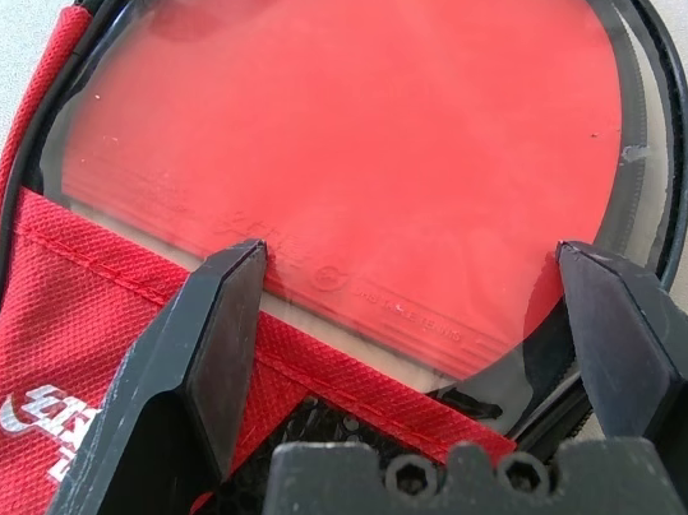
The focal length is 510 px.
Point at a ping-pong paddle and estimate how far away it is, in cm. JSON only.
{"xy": [365, 129], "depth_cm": 14.7}
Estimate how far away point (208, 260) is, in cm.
10.8
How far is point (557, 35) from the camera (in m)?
0.162
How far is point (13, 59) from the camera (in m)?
0.160
